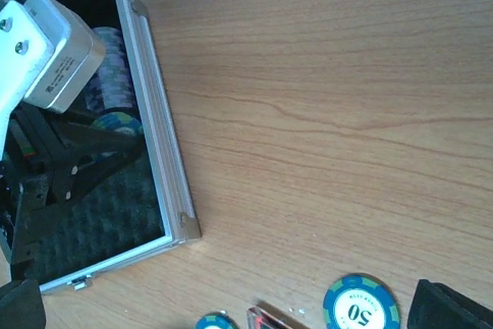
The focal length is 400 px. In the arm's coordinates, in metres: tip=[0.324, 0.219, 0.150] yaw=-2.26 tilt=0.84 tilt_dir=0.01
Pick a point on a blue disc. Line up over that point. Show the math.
Blue disc: at (360, 308)
Going straight down, the gripper lands at: (383, 262)
Gap right in the image ≈ -0.012 m
Gap up in the image ≈ -0.024 m
Image right, in the arm's axes = (cos(yaw), sin(yaw)) = (cos(-2.26), sin(-2.26)) = (-0.636, -0.772)
Image up, in the arm's axes = (-sin(yaw), cos(yaw)) = (0.772, -0.636)
Move = gap right × image right + gap up × image up = -0.012 × (-0.636, -0.772) + (-0.024) × (0.772, -0.636) = (-0.011, 0.025) m
Goal = tip + move = (0.324, 0.219) + (-0.011, 0.025) = (0.313, 0.244) m
Distance to move = √((-0.011)² + 0.025²) = 0.027 m
Lined up already (within 0.02 m)? 0.027 ≥ 0.02, so no
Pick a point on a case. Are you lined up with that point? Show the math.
Case: at (138, 214)
Going straight down, the gripper lands at: (383, 262)
Gap right in the image ≈ -0.167 m
Gap up in the image ≈ 0.025 m
Image right, in the arm's axes = (cos(yaw), sin(yaw)) = (cos(-2.26), sin(-2.26)) = (-0.636, -0.772)
Image up, in the arm's axes = (-sin(yaw), cos(yaw)) = (0.772, -0.636)
Move = gap right × image right + gap up × image up = -0.167 × (-0.636, -0.772) + 0.025 × (0.772, -0.636) = (0.126, 0.113) m
Goal = tip + move = (0.324, 0.219) + (0.126, 0.113) = (0.450, 0.332) m
Distance to move = √(0.126² + 0.113²) = 0.169 m
Lined up (within 0.02 m)? 0.169 ≥ 0.02, so no
